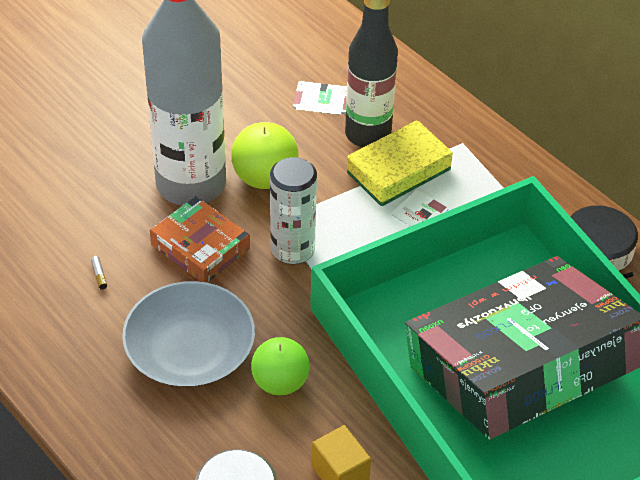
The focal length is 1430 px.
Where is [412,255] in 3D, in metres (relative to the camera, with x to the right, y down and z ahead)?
(0.108, 0.018, 1.665)

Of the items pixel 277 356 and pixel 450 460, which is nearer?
pixel 450 460

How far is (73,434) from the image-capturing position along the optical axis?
1.53 m

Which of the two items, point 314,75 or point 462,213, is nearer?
point 462,213

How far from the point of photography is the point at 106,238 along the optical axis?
171.7cm

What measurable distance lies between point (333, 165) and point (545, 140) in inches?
24.47

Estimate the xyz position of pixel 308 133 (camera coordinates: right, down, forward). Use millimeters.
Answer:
(-15, -137, 1842)

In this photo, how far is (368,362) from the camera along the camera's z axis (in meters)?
1.54

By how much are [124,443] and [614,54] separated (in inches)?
38.50

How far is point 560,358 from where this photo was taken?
1471 millimetres

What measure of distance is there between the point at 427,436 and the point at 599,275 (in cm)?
30.8

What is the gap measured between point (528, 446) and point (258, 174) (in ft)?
1.53

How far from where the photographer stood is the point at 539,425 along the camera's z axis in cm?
154.7

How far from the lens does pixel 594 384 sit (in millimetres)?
1511

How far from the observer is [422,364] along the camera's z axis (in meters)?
1.56

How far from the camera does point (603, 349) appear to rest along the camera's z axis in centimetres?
149.6

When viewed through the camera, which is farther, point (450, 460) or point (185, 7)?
point (185, 7)
